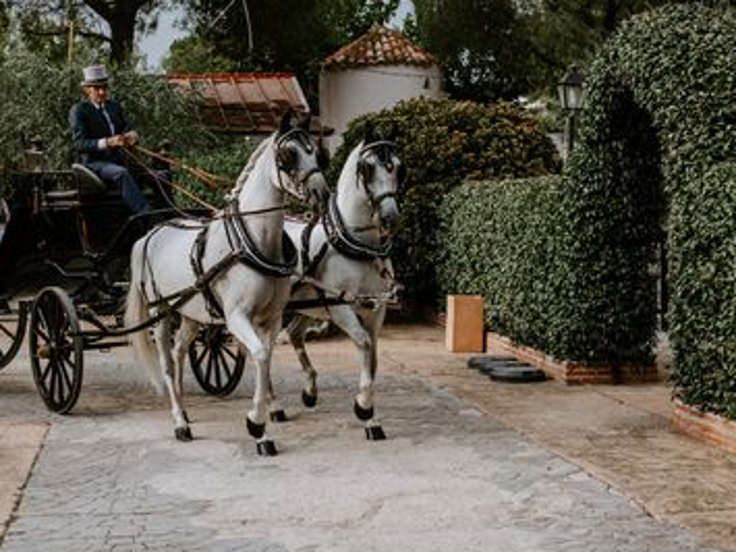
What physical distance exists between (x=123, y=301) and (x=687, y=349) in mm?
4656

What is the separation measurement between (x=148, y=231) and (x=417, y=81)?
2033cm

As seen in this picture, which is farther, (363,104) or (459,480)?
(363,104)

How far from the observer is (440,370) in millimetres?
12767

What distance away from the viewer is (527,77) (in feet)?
123

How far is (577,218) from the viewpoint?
11.1 meters

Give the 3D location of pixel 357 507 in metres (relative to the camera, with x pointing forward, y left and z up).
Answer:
(6.88, 0.06, -1.27)

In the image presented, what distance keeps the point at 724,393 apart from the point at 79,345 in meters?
4.71

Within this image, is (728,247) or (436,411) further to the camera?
(436,411)

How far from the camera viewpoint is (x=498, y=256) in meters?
14.1

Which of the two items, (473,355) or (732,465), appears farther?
(473,355)

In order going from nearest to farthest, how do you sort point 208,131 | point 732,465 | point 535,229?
1. point 732,465
2. point 535,229
3. point 208,131

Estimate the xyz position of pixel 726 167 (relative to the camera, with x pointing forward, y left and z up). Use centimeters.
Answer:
(836, -237, 72)

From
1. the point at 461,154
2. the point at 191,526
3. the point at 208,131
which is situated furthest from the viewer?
the point at 208,131

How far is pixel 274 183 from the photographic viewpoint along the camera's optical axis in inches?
332

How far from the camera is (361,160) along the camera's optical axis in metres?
8.77

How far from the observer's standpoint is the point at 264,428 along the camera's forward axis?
8.37 metres

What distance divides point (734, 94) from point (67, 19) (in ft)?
68.5

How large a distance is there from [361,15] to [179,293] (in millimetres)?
36625

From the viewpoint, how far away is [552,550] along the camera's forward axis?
237 inches

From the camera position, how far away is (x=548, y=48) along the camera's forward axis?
3365cm

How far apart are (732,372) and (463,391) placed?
132 inches

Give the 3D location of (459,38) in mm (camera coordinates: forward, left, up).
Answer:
(35009, -2567, 6704)
